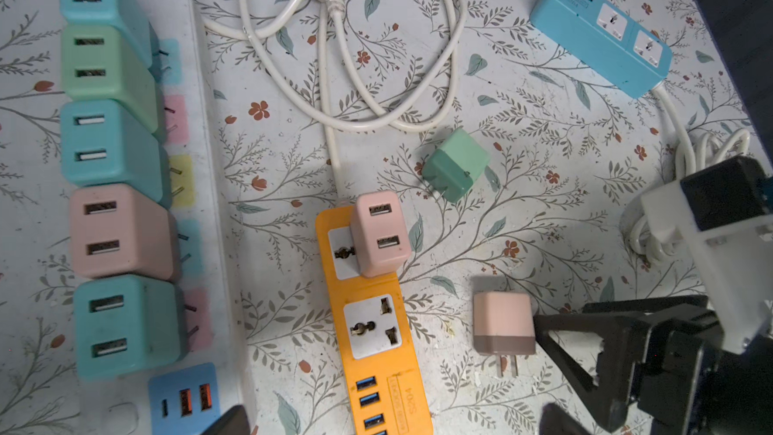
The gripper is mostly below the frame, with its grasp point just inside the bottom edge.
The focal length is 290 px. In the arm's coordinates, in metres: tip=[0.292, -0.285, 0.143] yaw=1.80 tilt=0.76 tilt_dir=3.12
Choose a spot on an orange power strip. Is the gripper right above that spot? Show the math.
Orange power strip: at (373, 336)
Spot straight below the gripper: (357, 379)
Offset right in the image ≈ 0.010 m
Offset up in the image ≈ 0.025 m
Image right, in the arm's axes = (cos(yaw), sin(yaw)) = (cos(1.80), sin(1.80)) = (-0.227, 0.974)
Image up, in the arm's axes = (-sin(yaw), cos(yaw)) = (-0.974, -0.227)
Move = offset right × image right + offset up × image up = 0.010 × (-0.227, 0.974) + 0.025 × (-0.974, -0.227) = (-0.027, 0.004) m
Goal = tip + move = (0.292, -0.285) + (-0.027, 0.004) = (0.265, -0.281) m
Length of the move = √((-0.027)² + 0.004²) = 0.027 m
Lined up (within 0.02 m)? 0.027 ≥ 0.02, so no
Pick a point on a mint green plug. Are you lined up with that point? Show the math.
Mint green plug: at (457, 167)
Spot straight below the gripper: (357, 379)
Offset right in the image ≈ 0.078 m
Offset up in the image ≈ 0.150 m
Image right, in the arm's axes = (cos(yaw), sin(yaw)) = (cos(1.80), sin(1.80)) = (-0.227, 0.974)
Image up, in the arm's axes = (-sin(yaw), cos(yaw)) = (-0.974, -0.227)
Move = offset right × image right + offset up × image up = 0.078 × (-0.227, 0.974) + 0.150 × (-0.974, -0.227) = (-0.164, 0.042) m
Goal = tip + move = (0.292, -0.285) + (-0.164, 0.042) = (0.128, -0.243) m
Length of the move = √((-0.164)² + 0.042²) = 0.169 m
Lined up (within 0.02 m)? 0.169 ≥ 0.02, so no
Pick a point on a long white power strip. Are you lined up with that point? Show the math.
Long white power strip: at (203, 128)
Spot straight below the gripper: (357, 379)
Offset right in the image ≈ -0.110 m
Offset up in the image ≈ 0.153 m
Image right, in the arm's axes = (cos(yaw), sin(yaw)) = (cos(1.80), sin(1.80)) = (-0.227, 0.974)
Image up, in the arm's axes = (-sin(yaw), cos(yaw)) = (-0.974, -0.227)
Move = offset right × image right + offset up × image up = -0.110 × (-0.227, 0.974) + 0.153 × (-0.974, -0.227) = (-0.124, -0.142) m
Goal = tip + move = (0.292, -0.285) + (-0.124, -0.142) = (0.168, -0.427) m
Length of the move = √((-0.124)² + (-0.142)²) = 0.189 m
Lined up (within 0.02 m)? 0.189 ≥ 0.02, so no
